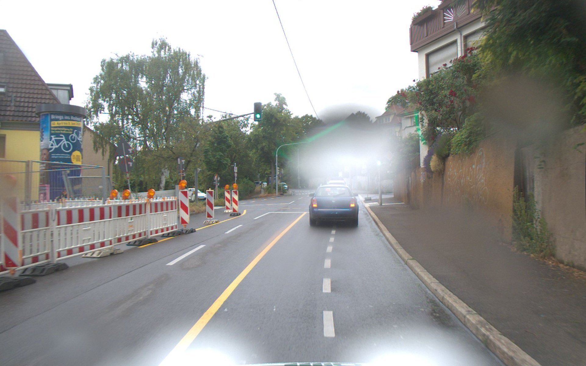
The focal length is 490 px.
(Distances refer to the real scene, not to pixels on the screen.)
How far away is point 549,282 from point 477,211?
649cm

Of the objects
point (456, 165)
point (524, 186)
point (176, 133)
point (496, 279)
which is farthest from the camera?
point (176, 133)

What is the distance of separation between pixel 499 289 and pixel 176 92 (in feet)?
105

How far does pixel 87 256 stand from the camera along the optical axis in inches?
404

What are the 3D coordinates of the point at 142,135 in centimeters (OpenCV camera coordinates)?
(-1109, -304, 3529)

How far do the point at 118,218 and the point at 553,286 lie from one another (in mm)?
8794

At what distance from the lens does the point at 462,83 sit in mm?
19569

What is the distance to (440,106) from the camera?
20.7m

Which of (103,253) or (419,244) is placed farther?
(419,244)

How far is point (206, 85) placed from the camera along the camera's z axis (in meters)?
36.9

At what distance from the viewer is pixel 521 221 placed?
9.73 metres

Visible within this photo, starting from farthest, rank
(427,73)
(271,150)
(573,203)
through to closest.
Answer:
(271,150) → (427,73) → (573,203)

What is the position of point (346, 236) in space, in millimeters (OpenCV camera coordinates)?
(1403, 1552, 14282)

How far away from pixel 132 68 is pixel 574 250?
3355 centimetres

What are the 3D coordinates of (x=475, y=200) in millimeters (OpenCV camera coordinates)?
(4978, 556, 13849)

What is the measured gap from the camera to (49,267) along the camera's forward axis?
8.20 meters

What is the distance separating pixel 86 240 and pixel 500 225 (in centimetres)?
901

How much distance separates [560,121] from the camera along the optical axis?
8723 mm

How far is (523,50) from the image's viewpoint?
6.39 m

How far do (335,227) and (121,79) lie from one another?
2392 centimetres

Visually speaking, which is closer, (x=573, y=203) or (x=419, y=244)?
(x=573, y=203)

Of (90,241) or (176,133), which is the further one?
(176,133)

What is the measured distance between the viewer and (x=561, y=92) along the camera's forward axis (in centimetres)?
861
